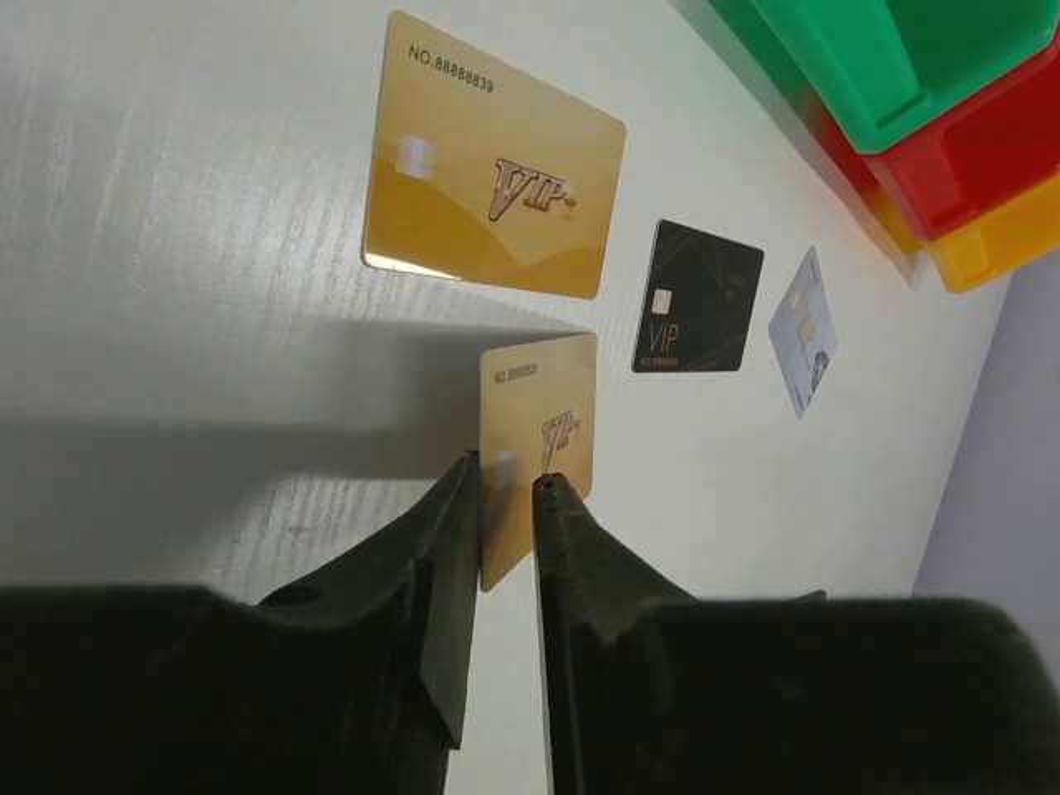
### Give your best guess for how wide the tan-gold card at (494, 166) is.
A: 3.4 centimetres
B: 5.3 centimetres
B

